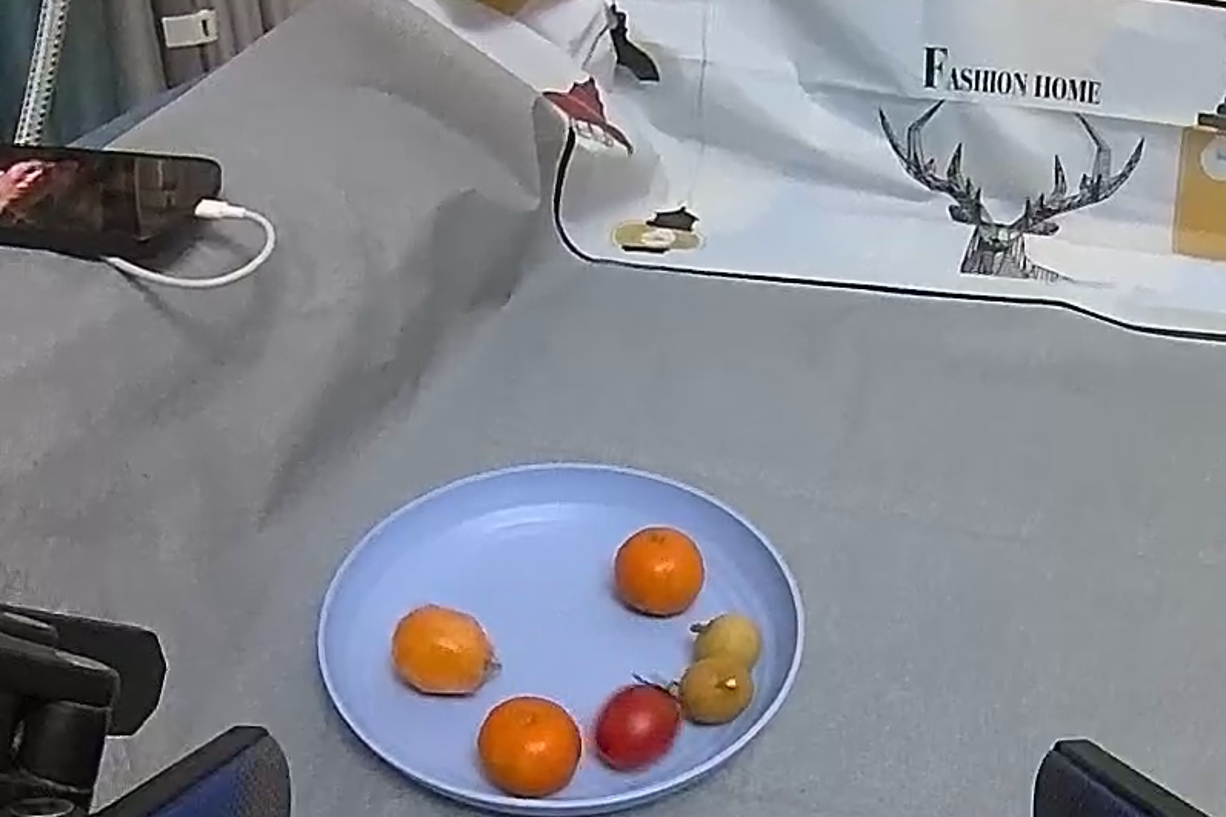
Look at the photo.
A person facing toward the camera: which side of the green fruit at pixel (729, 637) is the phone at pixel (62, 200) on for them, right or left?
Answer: Right
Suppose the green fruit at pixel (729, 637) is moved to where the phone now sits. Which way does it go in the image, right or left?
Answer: Left
